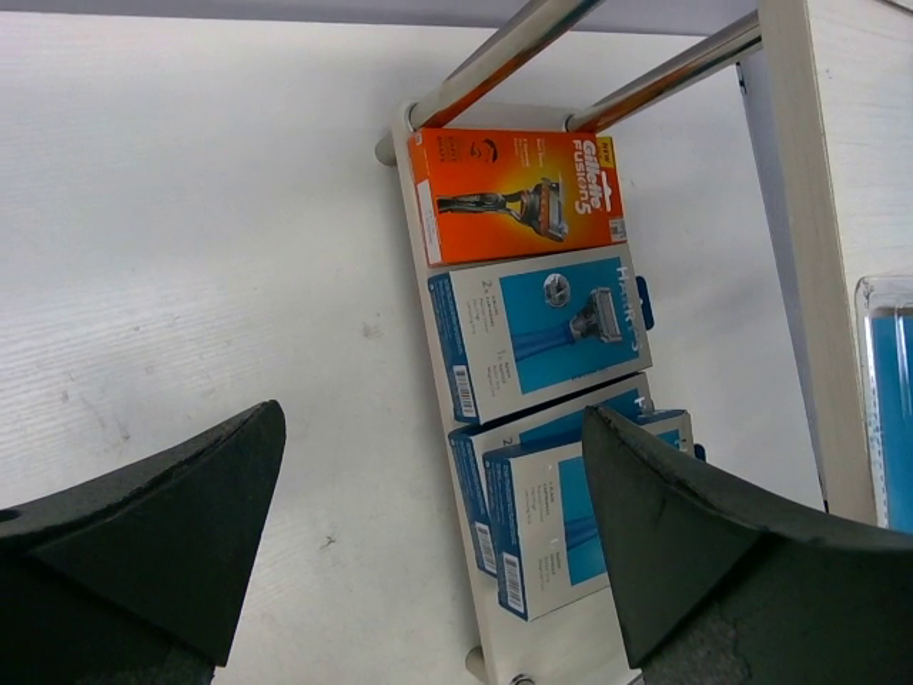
the blue-and-white box seen at [534, 331] - width	11.0 centimeters
the orange box seen at [502, 193]_width	9.8 centimeters
the blue-and-white box seen at [534, 331] depth value	43.2 centimeters
viewer distance to the blue box seen at [625, 396]	47.9 centimeters
estimated depth of the orange box seen at [502, 193]	43.5 centimeters
